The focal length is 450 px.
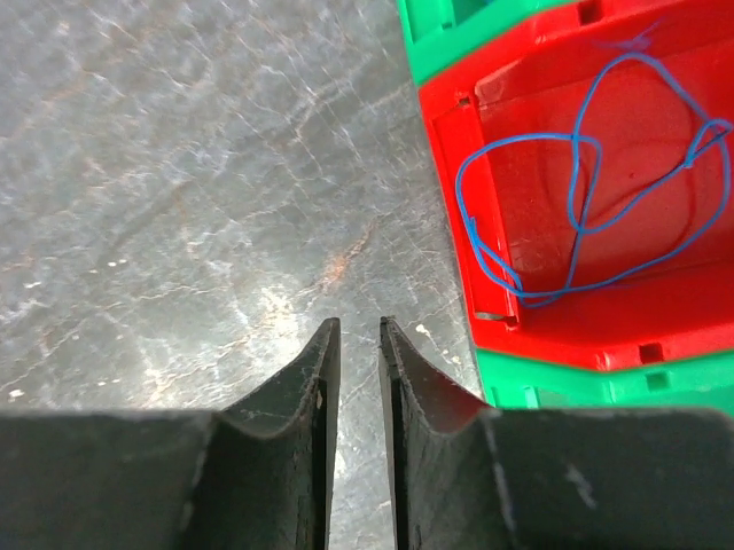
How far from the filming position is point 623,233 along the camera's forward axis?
0.214 m

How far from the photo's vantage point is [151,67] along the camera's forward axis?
0.240 m

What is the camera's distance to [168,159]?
24.8cm

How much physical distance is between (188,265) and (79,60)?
5.03 inches

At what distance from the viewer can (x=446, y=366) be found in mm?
243

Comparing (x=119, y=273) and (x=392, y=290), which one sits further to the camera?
(x=119, y=273)

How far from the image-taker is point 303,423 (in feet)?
0.232

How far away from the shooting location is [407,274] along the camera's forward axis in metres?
0.238

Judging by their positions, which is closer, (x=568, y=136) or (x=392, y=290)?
(x=568, y=136)

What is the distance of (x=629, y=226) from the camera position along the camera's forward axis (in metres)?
0.214

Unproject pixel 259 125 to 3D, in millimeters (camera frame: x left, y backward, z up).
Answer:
(56, -237, 80)

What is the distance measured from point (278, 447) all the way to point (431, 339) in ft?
0.657

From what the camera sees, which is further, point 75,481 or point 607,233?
point 607,233

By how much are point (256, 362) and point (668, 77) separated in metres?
0.251

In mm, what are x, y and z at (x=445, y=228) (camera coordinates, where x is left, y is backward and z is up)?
(-41, -231, 24)

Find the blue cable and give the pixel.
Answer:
(585,206)

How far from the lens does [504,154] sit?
0.216 m

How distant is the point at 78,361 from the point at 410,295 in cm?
21.1
